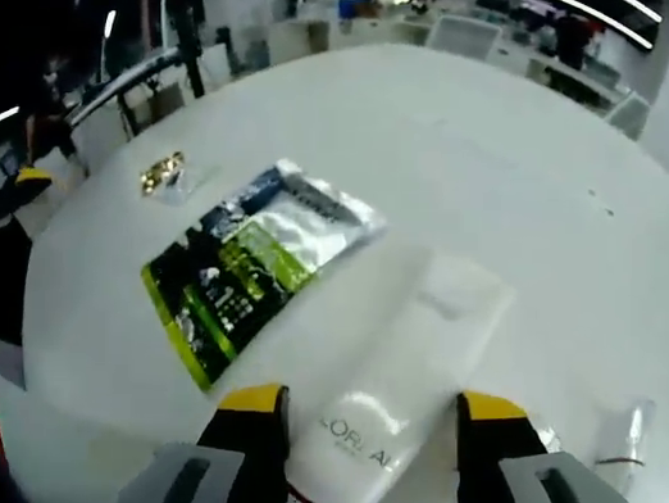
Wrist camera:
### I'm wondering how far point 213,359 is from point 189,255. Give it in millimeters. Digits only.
85

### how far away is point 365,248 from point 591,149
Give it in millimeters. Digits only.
438

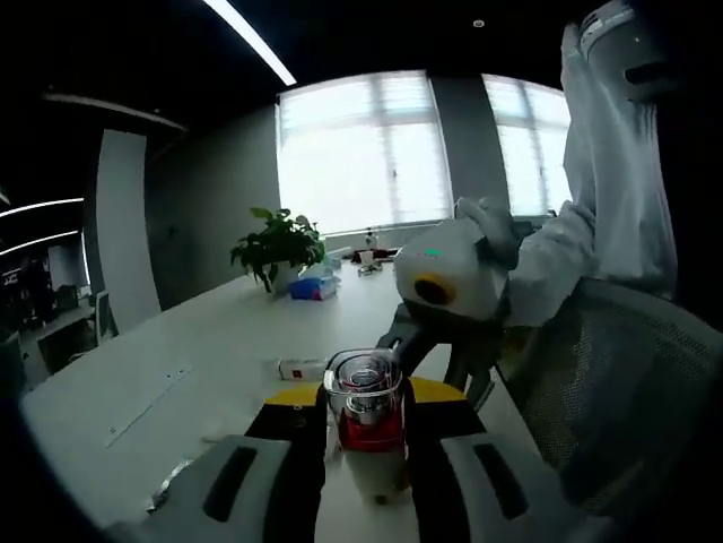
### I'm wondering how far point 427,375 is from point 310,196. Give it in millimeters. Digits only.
2417

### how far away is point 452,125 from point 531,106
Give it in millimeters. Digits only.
1221

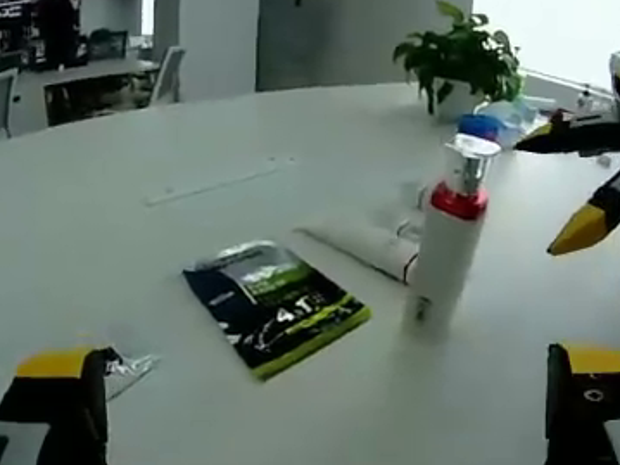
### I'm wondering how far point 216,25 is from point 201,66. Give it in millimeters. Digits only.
381

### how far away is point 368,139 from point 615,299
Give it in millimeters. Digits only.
597

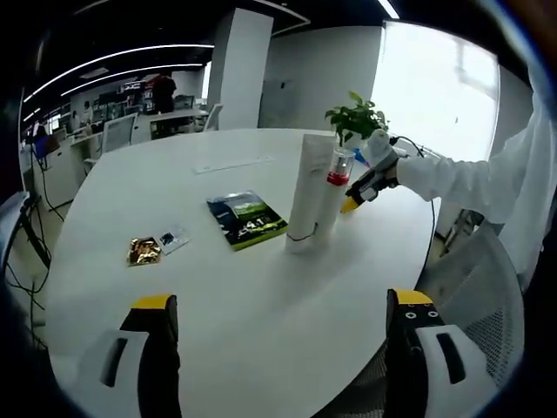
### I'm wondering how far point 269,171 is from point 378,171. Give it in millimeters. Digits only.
326

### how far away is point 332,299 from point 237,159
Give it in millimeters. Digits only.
542

